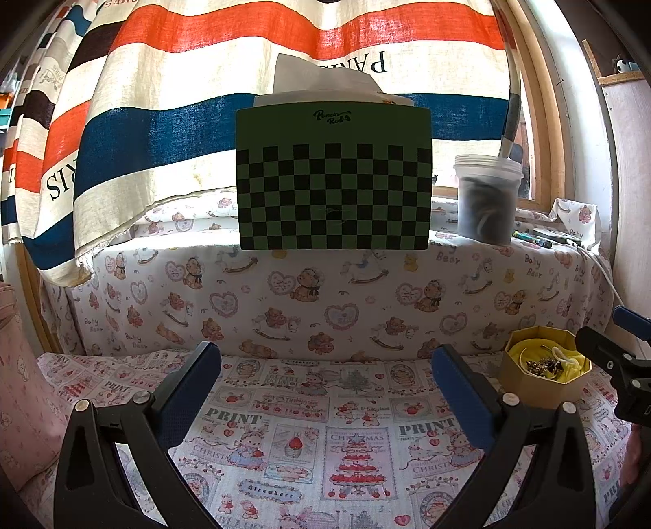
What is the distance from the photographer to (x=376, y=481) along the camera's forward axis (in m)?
0.132

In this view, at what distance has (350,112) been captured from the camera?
17.7cm

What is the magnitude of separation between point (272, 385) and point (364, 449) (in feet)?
0.376

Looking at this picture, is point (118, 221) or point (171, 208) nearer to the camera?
point (118, 221)

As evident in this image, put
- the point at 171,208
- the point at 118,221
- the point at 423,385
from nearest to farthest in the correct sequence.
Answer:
the point at 118,221 < the point at 423,385 < the point at 171,208

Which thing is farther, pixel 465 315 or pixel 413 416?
pixel 465 315

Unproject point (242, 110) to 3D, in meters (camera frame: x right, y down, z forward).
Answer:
(-0.071, -0.141, 0.178)

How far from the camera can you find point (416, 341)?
0.271 meters

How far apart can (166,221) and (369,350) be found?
36.1 centimetres

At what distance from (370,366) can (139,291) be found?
309 millimetres

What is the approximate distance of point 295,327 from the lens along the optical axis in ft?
0.885

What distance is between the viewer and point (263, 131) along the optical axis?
185 mm

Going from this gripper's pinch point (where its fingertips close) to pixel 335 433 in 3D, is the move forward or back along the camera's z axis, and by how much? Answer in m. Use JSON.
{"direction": "forward", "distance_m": 0.050}

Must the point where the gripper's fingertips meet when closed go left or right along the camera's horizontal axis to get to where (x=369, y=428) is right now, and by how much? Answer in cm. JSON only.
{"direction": "right", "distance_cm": 4.0}

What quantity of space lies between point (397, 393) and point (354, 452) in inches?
3.35

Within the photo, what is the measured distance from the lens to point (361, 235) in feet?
0.704

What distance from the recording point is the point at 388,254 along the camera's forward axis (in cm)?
24.0

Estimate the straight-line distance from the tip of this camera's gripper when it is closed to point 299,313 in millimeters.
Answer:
137

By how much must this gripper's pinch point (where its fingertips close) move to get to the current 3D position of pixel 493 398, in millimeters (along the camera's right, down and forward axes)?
(56, 7, -70)

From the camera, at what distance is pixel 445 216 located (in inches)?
12.93

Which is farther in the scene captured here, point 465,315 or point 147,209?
point 465,315

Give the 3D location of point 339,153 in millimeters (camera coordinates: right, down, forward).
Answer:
(13, -98, 190)

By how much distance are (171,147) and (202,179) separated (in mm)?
54

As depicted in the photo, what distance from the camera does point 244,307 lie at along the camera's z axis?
26.4 centimetres

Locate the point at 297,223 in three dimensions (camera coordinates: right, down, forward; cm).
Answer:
(-2.3, -4.2, 21.3)

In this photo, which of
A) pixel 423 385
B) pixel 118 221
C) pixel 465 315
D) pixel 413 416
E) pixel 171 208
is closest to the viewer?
pixel 118 221

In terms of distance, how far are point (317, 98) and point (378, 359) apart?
0.286 metres
